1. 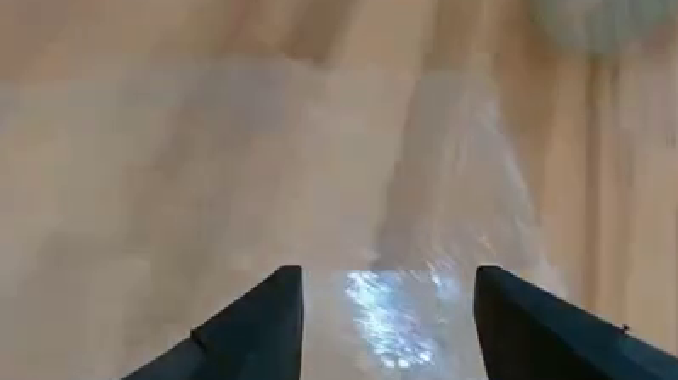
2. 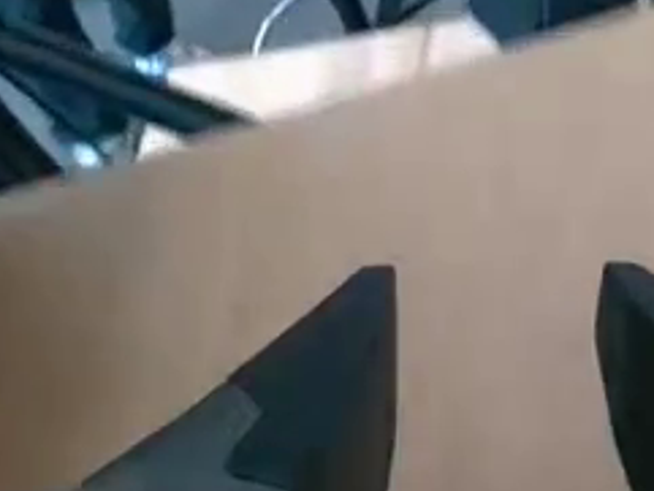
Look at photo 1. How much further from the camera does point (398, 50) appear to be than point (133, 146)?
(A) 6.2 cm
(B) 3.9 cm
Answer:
A
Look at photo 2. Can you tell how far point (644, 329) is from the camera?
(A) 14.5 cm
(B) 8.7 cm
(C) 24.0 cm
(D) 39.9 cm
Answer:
B
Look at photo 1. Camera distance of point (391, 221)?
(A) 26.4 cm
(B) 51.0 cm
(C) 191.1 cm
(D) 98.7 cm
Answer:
A
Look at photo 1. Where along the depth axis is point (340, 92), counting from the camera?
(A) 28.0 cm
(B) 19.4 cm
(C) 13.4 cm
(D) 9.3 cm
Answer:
A
